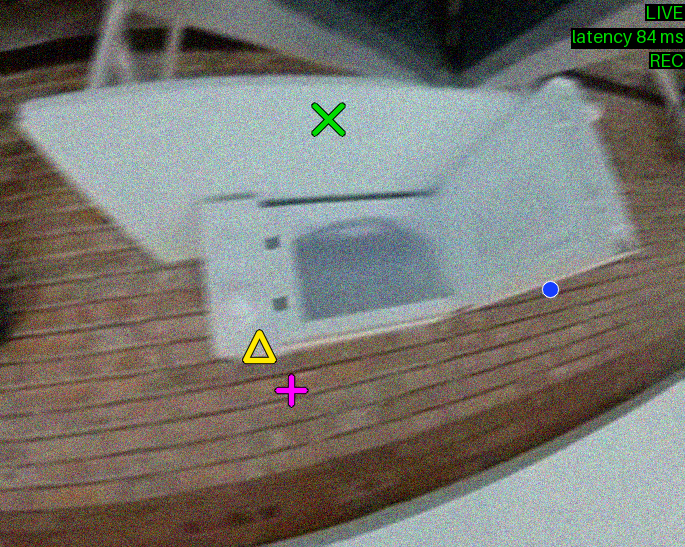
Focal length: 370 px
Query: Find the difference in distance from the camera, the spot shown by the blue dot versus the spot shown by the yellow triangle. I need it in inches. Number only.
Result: 20.3
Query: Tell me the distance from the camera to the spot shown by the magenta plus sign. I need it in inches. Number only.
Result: 35.8
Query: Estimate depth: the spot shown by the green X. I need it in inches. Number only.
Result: 18.6
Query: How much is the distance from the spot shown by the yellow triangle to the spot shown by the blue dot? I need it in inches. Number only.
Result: 37.6
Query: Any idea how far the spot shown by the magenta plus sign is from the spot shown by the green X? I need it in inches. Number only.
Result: 25.8
